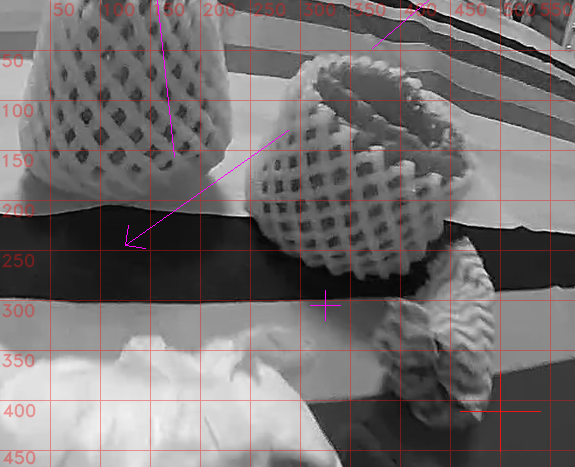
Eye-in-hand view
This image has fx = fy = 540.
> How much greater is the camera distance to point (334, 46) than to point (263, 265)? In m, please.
Approximately 0.202 metres
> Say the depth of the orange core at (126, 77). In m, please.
Approximately 0.166 metres
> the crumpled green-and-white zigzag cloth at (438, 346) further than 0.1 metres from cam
Yes
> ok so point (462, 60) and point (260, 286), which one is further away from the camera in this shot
Point (462, 60)
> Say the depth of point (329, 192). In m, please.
Approximately 0.193 metres
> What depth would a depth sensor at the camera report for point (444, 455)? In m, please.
Approximately 0.180 metres
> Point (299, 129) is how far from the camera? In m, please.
Approximately 0.192 metres
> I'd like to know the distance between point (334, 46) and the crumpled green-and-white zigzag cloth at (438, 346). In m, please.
Approximately 0.311 metres
